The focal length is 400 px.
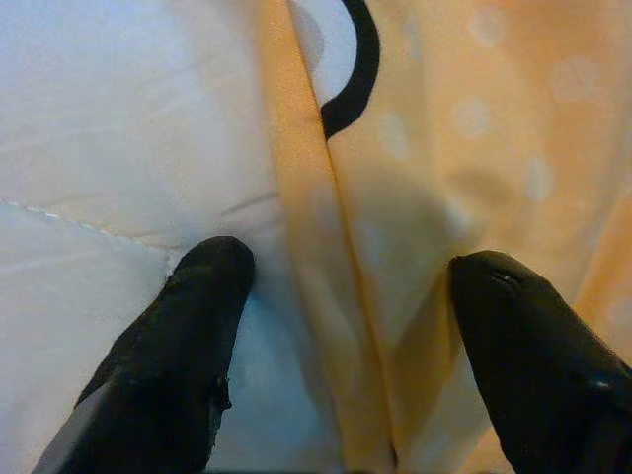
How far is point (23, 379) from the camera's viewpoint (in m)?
0.092

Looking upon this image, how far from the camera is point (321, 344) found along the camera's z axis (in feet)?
0.326

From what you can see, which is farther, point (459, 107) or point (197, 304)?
point (459, 107)

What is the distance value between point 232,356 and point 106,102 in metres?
0.068

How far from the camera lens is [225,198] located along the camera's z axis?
96mm

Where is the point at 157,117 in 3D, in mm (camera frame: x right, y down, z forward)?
(-37, -28, 92)

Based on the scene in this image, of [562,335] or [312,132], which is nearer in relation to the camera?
[562,335]

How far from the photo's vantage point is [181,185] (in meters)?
0.094

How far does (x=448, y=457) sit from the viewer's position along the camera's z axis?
104 millimetres

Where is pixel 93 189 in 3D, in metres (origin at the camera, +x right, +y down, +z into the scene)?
(-0.052, -0.012, 0.092)

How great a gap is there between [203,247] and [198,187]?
14 millimetres

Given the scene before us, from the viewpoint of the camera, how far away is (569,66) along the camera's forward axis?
0.316 ft

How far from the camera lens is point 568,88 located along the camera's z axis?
97mm

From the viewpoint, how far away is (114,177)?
0.092m

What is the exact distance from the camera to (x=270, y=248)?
0.319 ft

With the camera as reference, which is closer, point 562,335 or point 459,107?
point 562,335

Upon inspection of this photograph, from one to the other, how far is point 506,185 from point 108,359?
0.091 metres

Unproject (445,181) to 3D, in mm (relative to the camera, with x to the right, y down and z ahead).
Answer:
(29, -14, 93)

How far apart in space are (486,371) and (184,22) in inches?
3.89

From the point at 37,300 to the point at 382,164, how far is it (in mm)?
85

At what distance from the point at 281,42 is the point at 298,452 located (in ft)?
0.338
